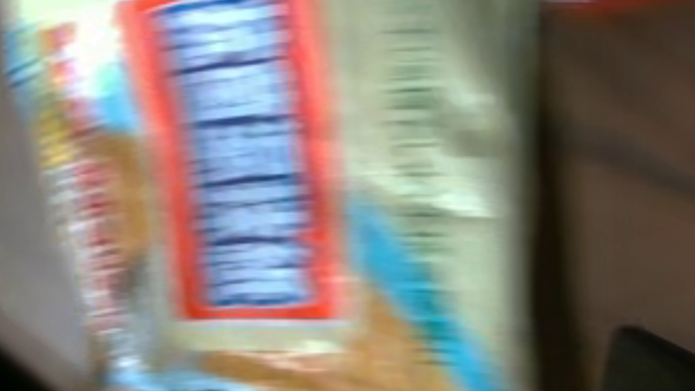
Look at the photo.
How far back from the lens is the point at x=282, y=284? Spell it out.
Nineteen centimetres

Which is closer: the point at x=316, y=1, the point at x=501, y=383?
The point at x=316, y=1

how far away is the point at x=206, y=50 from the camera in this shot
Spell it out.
Seventeen centimetres

